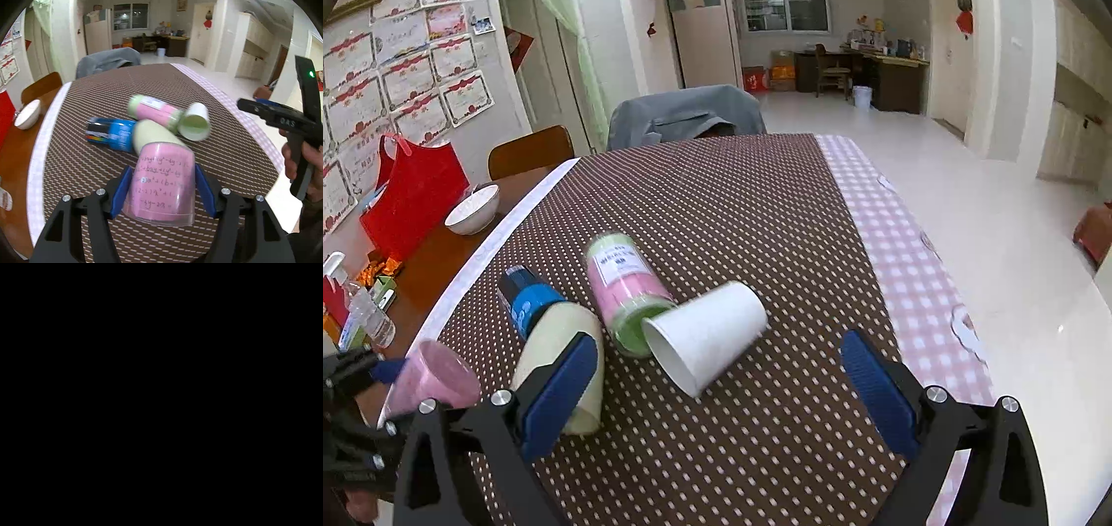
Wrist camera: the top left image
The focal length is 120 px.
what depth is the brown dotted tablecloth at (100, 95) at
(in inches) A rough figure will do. Looks like 16 inches.
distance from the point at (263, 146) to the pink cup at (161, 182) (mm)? ~381 millimeters
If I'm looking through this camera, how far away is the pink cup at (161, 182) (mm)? 89 millimeters or so.
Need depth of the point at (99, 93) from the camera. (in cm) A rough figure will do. The depth is 42 centimeters.
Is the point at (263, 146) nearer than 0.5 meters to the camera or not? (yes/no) yes
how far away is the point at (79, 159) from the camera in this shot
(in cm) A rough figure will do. Approximately 24 centimeters.
